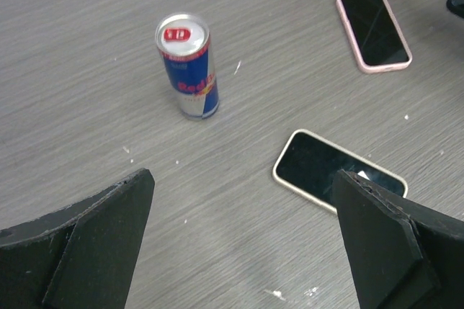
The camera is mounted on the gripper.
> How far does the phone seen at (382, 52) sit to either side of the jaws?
191mm to the right.
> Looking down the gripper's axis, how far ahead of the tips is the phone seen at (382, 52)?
300mm.
